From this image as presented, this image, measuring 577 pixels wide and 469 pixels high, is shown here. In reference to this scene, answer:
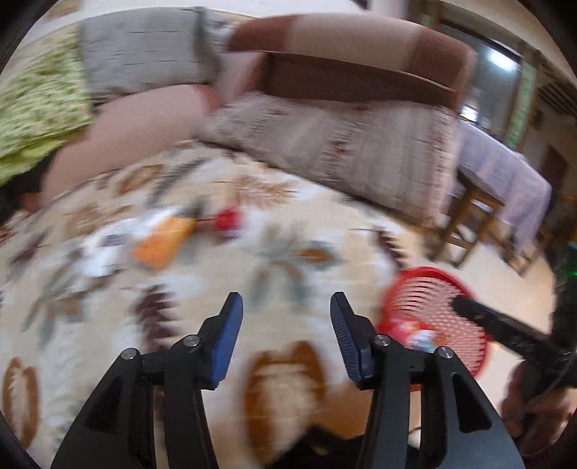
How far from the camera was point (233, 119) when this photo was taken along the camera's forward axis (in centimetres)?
60.3

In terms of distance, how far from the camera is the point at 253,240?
332 mm

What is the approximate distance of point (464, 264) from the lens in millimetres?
1034

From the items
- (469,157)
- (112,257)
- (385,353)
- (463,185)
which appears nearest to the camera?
(385,353)

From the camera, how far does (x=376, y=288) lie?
301 millimetres

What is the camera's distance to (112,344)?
170 millimetres

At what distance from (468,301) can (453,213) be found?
3.295 feet

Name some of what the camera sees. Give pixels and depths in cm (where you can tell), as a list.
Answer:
- green printed cloth (40, 105)
- orange packet (162, 242): 27.7 cm
- patterned rug (289, 253): 32.1 cm
- brown sofa (361, 47)

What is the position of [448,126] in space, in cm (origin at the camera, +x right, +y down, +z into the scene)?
(37.6, -26.7, 36.8)

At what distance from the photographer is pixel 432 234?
1.176m

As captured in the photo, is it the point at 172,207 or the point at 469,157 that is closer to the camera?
the point at 172,207

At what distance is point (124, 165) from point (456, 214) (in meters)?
1.342

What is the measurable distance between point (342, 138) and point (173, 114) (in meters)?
0.530

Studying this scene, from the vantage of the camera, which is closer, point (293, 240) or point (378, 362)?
point (378, 362)

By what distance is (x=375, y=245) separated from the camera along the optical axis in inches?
14.17

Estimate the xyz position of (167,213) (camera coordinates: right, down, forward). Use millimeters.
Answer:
(-203, -45, 336)

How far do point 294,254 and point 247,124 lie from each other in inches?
18.48

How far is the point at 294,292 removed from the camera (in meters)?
0.271
